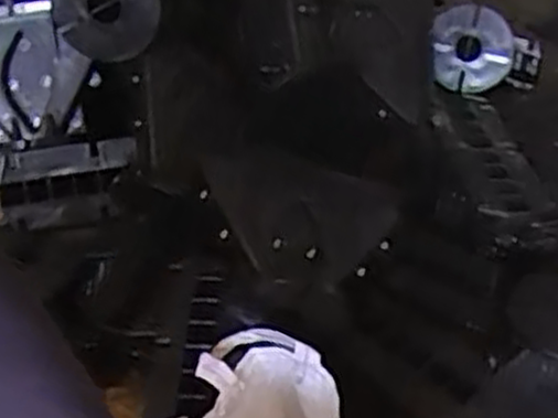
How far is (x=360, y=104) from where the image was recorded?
100.3 centimetres

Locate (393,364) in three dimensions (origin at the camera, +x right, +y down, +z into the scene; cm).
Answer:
(10.8, 14.8, 83.7)

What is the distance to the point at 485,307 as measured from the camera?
0.856 metres

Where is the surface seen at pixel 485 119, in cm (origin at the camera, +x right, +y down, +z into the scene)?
(24.6, -10.6, 103.5)

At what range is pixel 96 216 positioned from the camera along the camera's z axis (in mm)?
990

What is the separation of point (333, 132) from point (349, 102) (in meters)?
0.044

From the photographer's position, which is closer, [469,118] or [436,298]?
[436,298]

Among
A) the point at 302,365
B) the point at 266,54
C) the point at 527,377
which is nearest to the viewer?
the point at 302,365

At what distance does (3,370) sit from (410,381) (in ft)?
1.877

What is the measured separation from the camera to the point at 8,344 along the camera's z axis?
12.66 inches

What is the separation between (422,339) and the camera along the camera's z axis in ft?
2.785

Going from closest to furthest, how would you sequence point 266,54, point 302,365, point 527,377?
point 302,365 < point 527,377 < point 266,54

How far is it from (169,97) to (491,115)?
0.388 metres

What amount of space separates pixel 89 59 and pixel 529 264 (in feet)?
1.745

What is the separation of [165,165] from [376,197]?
0.769 feet

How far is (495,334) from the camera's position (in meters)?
0.862

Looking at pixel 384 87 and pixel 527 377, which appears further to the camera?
pixel 384 87

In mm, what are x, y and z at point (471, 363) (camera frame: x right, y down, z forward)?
(181, 145, 827)

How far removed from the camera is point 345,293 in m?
0.860

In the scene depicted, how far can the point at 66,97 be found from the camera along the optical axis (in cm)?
99.0

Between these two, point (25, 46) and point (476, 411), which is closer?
point (476, 411)

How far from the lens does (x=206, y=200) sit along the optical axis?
853 mm

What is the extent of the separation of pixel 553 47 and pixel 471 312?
0.917 m
